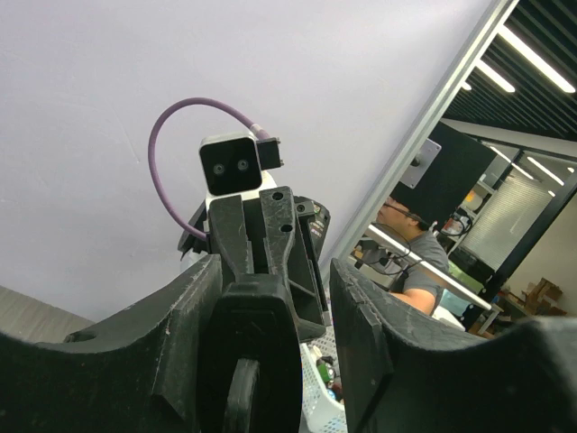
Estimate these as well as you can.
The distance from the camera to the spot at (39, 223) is 68.6 cm.
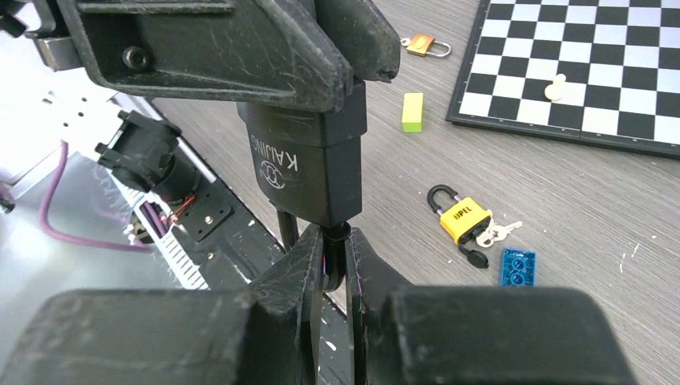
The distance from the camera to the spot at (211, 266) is 46.4 cm.
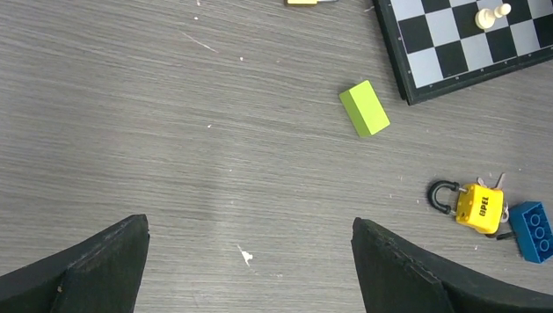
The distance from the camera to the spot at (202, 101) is 35.3 cm.
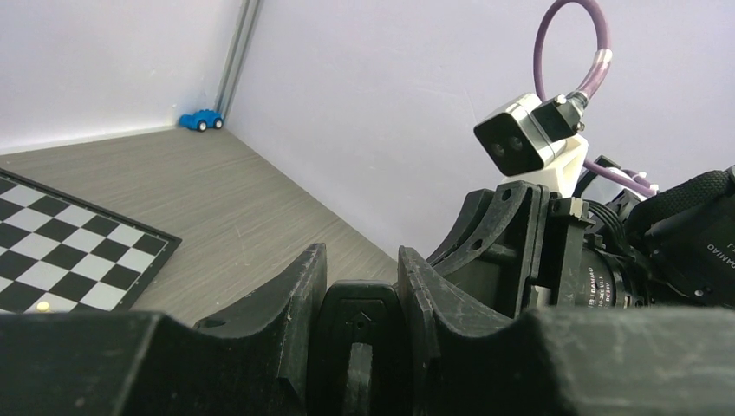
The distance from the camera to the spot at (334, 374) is 10.4 cm.
